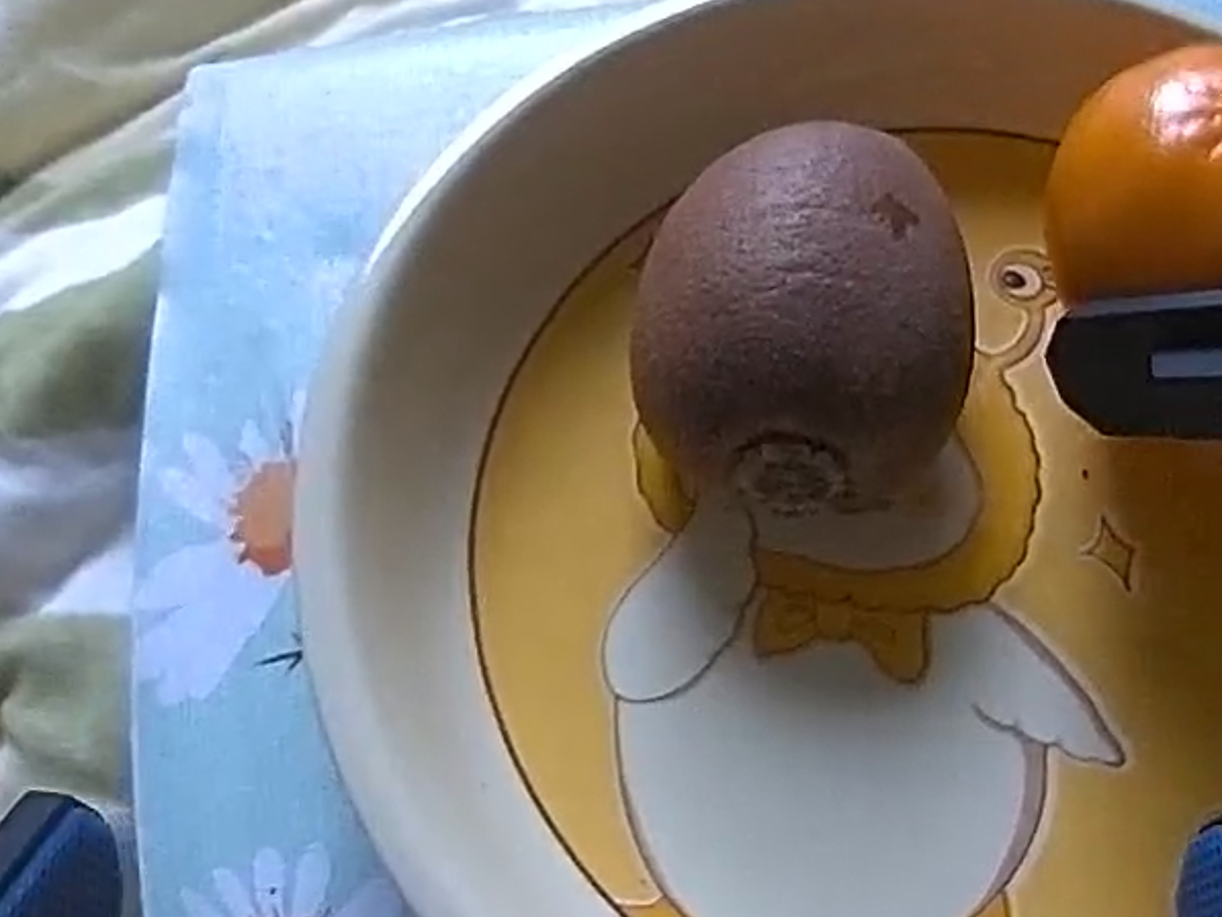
**Question:** If the brown kiwi were dragged vertically to the bottom of the photo, would the bottom-right quarter contain it?
**Answer:** yes

**Question:** In a horizontally mirrored copy of this shot, the brown kiwi sits on which side of the big orange at (1214, 160), right or left?
**Answer:** right

